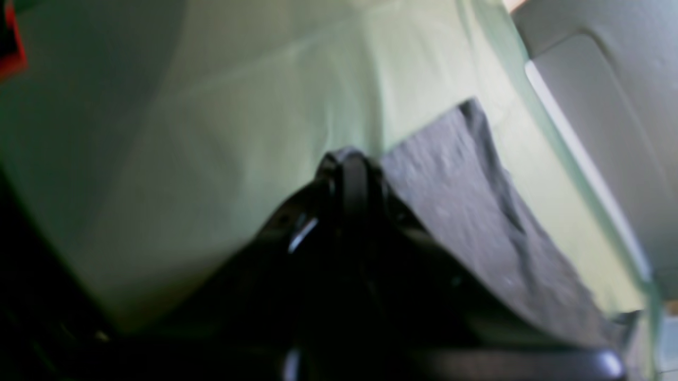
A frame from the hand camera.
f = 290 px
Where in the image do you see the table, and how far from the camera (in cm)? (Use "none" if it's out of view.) [213, 132], 23 centimeters
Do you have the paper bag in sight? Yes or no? No.
